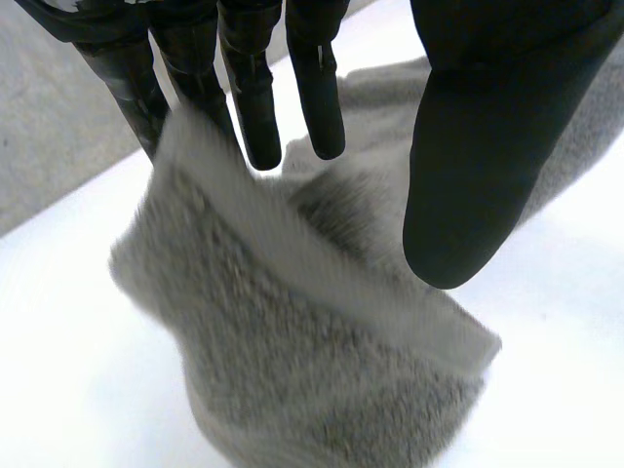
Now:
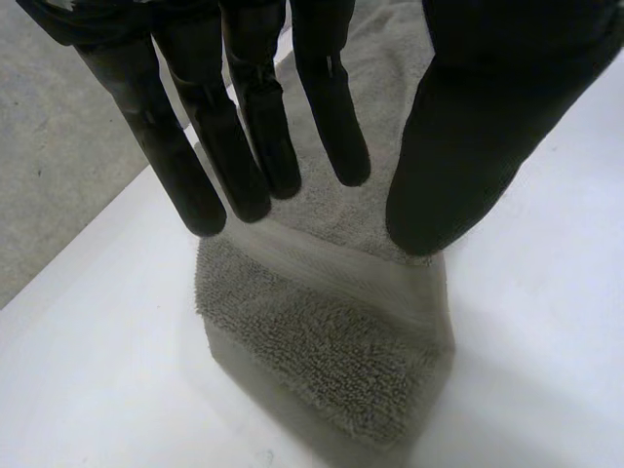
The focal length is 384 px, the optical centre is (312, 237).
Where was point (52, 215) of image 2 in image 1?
[10, 190]
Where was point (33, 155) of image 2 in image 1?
[2, 123]
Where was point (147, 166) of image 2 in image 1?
[127, 156]
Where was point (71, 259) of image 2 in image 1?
[21, 244]
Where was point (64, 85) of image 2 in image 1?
[52, 56]
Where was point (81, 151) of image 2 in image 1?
[57, 129]
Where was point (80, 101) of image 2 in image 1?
[67, 77]
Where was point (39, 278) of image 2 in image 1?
out of view
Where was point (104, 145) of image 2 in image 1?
[85, 127]
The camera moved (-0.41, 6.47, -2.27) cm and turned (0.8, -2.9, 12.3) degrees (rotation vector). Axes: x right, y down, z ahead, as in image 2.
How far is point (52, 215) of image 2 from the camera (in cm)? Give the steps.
Match in image 1: (10, 190)
Lens distortion: small
Without the rotation = (10, 190) rotated by (-0.8, 2.9, -12.3) degrees = (38, 258)
Shift in y = 258 − 215 = 43 px
Pixels from centre = 258 − 237 = 21 px
Depth = (focal length × move down − pixels from centre × move ahead) / shift = (384 × 6.47 − 21 × (-2.27)) / 43 = (2484.48 − (-47.67)) / 43 = 2532.15 / 43 = 58.9 cm
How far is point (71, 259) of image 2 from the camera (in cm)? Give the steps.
Match in image 1: (21, 244)
Lens distortion: small
Without the rotation = (21, 244) rotated by (-0.8, 2.9, -12.3) degrees = (58, 307)
Shift in y = 307 − 259 = 48 px
Pixels from centre = 307 − 237 = 70 px
Depth = (focal length × move down − pixels from centre × move ahead) / shift = (384 × 6.47 − 70 × (-2.27)) / 48 = (2484.48 − (-158.9)) / 48 = 2643.38 / 48 = 55.1 cm
